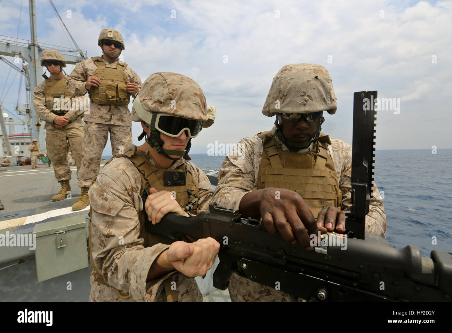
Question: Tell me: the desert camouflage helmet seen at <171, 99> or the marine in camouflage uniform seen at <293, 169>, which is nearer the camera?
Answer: the desert camouflage helmet

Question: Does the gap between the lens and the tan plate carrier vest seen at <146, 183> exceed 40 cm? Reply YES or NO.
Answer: YES

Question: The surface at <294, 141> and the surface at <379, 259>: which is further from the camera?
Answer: the surface at <294, 141>

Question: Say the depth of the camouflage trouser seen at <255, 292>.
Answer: roughly 105.6 cm

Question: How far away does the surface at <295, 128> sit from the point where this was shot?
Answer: roughly 102.9 cm

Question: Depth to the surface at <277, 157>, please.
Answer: roughly 109.6 cm

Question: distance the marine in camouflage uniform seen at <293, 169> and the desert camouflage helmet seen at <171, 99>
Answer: roughly 53.5 cm

